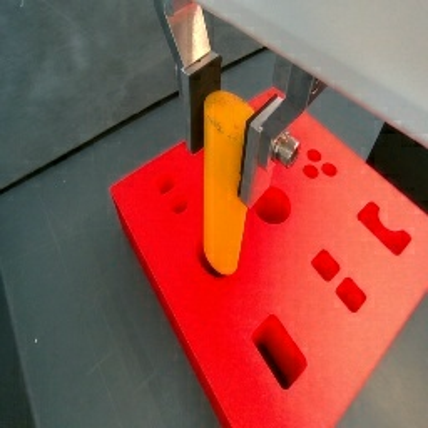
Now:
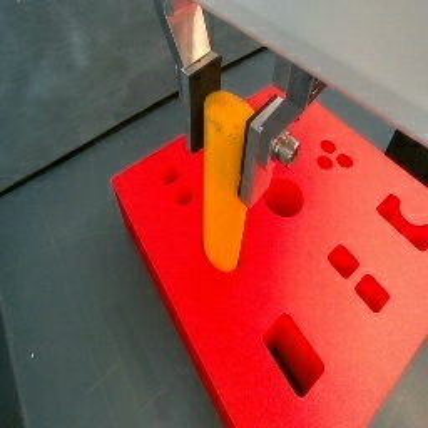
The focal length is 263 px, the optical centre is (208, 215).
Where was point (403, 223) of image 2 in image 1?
[381, 229]
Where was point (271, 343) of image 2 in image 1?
[260, 341]
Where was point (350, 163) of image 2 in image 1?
[334, 171]
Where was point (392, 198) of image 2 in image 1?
[371, 205]
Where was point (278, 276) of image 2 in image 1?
[267, 279]
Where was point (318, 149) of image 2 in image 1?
[305, 158]
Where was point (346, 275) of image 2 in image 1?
[328, 278]
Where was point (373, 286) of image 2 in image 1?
[352, 288]
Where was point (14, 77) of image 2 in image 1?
[15, 79]
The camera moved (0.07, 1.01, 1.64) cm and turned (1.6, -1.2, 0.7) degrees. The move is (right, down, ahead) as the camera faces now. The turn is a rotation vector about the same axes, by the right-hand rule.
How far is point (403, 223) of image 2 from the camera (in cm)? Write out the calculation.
In image 1: (381, 229)
Lens distortion: small
With the camera's turn undone = (381, 229) rotated by (-1.6, 1.2, -0.7) degrees = (390, 234)
Parallax in x = 390 - 403 = -13 px
Pixels from centre = 390 - 208 = 182 px
Depth = (focal length × move right - pixels from centre × move ahead) / parallax = (263 × 0.07 - 182 × 1.64) / (-13) = (18.41 - 298.48) / (-13) = -280.07 / (-13) = 21.5 cm
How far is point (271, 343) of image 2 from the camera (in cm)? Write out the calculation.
In image 1: (260, 341)
Lens distortion: small, but non-square pixels can throw off triangulation
Depth by eye ≈ 20.2 cm
